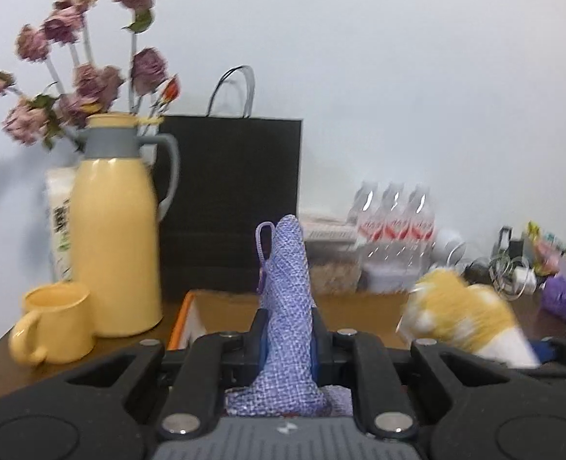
Question: What's the depth of the yellow mug located at column 55, row 324 in this frame?
Answer: Around 37.3 centimeters.

Question: Now determine: the spot at pixel column 238, row 244 or the spot at pixel column 97, row 380, which is farther from the camera?
Answer: The spot at pixel column 238, row 244.

Question: Identify whichever of the spot at pixel column 53, row 87 and the spot at pixel column 375, row 387 lies farther from the camera.
Answer: The spot at pixel column 53, row 87.

Question: Report the depth value at the spot at pixel column 427, row 100.
Answer: Around 74.4 centimeters.

Question: So how far is the spot at pixel column 382, row 137 from the yellow mug located at column 55, row 324?
Answer: Around 69.6 centimeters.

Question: Is the spot at pixel column 382, row 137 less than 30 centimeters from the camera? True or false?
Answer: False.

Question: distance from camera to the spot at pixel column 135, row 230?
Answer: Around 47.4 centimeters.

